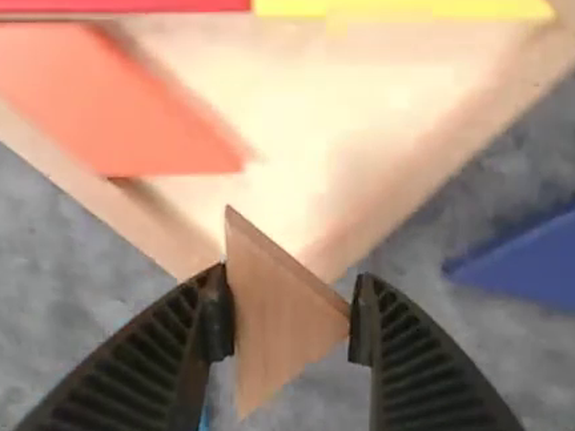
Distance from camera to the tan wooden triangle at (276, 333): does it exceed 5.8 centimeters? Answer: Yes
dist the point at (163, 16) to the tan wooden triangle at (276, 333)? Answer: 8.0 centimeters
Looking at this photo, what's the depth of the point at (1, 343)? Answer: 18.2 centimeters
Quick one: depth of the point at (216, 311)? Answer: 11.6 centimeters
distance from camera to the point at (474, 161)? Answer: 16.8 centimeters
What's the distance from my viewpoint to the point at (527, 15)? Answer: 14.6 centimeters
